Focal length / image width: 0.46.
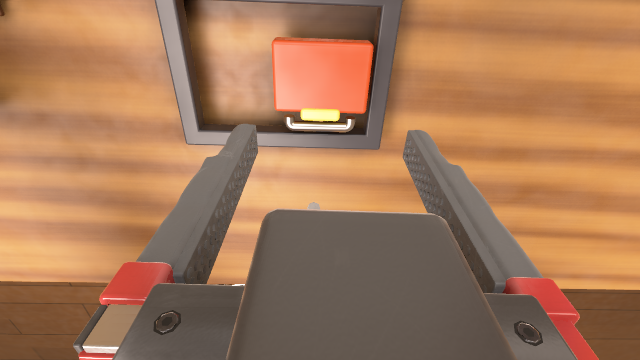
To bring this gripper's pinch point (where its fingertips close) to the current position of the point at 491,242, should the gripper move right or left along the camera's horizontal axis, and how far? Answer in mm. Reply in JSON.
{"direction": "right", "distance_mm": 45}

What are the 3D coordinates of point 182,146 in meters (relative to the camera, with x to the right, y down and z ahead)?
(-0.127, -0.031, 0.281)

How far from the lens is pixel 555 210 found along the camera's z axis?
327mm

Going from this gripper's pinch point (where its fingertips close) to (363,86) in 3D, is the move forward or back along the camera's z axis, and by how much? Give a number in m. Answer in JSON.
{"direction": "forward", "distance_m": 0.053}

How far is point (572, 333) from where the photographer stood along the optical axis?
0.068 metres

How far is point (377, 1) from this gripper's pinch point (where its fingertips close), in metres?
0.107

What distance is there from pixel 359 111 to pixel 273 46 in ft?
0.251

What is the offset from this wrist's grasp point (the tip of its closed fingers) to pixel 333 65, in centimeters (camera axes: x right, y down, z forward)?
(0.3, -5.9, 4.5)

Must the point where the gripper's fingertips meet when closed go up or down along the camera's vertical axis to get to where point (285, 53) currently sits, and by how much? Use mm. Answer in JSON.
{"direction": "up", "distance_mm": 65}

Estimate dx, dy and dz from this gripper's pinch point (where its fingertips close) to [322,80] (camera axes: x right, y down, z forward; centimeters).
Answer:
(-0.4, -5.0, 5.0)

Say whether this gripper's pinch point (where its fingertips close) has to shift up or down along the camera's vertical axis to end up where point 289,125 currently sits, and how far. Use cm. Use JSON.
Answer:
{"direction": "up", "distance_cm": 2.1}

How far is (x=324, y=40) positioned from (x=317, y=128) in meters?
0.063

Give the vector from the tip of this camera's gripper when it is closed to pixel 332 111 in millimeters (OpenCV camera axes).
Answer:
(3, -30, 61)

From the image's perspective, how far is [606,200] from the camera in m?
0.321

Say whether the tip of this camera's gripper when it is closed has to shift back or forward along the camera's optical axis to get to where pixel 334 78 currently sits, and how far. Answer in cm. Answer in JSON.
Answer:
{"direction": "forward", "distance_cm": 4.9}

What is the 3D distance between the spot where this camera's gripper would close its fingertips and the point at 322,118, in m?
0.068

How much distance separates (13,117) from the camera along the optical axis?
10.40 inches

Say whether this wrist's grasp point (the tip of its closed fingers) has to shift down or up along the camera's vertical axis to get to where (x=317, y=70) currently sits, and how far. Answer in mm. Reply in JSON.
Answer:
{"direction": "up", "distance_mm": 56}

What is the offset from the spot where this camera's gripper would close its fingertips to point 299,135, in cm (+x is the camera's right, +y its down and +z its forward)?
(-2.3, -1.5, 8.4)

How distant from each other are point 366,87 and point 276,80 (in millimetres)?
65
